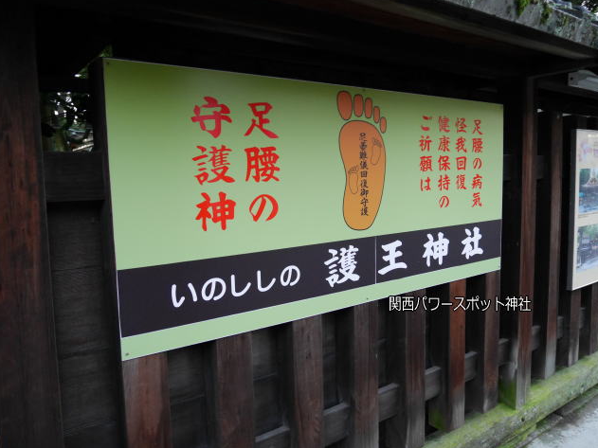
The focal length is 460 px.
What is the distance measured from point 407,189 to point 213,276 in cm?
135

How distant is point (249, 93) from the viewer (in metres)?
2.14

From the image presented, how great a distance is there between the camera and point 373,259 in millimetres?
2686

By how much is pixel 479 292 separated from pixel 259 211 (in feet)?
6.93

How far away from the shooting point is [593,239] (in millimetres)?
4452

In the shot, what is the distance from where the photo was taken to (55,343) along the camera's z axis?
1.70m

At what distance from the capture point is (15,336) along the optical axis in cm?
162

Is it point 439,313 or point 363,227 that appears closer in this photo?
point 363,227

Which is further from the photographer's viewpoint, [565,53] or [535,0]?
[565,53]

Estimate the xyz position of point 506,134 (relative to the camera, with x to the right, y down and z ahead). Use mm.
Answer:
(1631, -708, 3641)

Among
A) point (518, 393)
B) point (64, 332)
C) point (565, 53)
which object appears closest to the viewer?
point (64, 332)

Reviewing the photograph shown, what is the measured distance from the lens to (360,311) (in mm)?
2690

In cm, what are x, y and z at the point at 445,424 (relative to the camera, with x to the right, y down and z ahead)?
(105, 144, 332)

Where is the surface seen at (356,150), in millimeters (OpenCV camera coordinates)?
(319, -408, 2558)

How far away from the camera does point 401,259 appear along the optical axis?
2.84 metres

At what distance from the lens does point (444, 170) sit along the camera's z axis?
303cm

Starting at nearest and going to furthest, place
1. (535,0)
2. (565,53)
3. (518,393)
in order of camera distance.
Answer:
(535,0) → (565,53) → (518,393)

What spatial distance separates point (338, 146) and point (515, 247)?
1993 mm

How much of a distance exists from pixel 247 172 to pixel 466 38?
146 centimetres

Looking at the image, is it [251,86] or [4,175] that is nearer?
[4,175]

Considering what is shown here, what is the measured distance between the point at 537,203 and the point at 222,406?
3.33 meters

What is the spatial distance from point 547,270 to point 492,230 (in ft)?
3.64

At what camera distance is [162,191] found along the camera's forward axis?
192 cm
